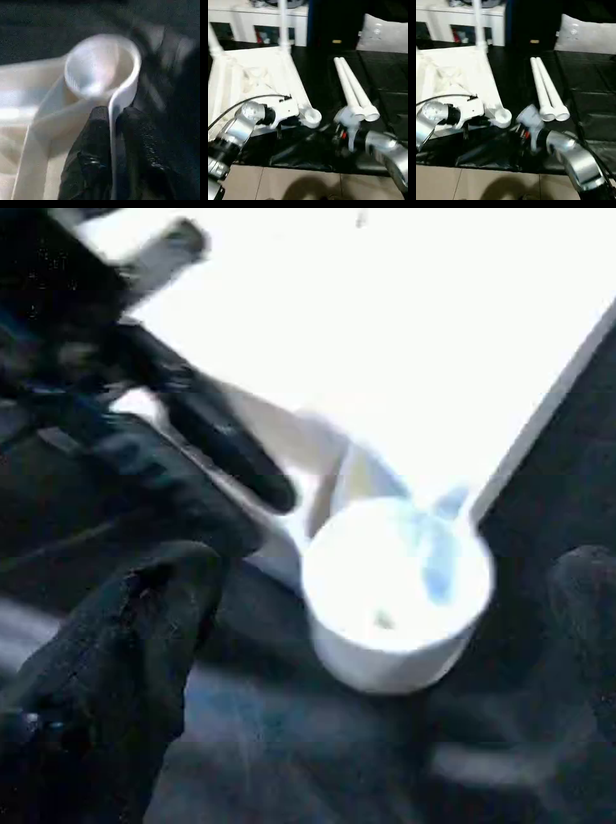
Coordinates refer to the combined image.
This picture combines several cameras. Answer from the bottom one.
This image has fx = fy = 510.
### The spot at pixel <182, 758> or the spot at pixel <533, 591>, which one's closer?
the spot at pixel <182, 758>

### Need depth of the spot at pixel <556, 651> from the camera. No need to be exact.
0.20m

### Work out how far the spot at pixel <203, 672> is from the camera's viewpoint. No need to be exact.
0.20m

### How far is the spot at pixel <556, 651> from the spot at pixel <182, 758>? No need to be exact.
0.15m

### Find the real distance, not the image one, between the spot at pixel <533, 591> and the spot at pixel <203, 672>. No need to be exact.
0.14m

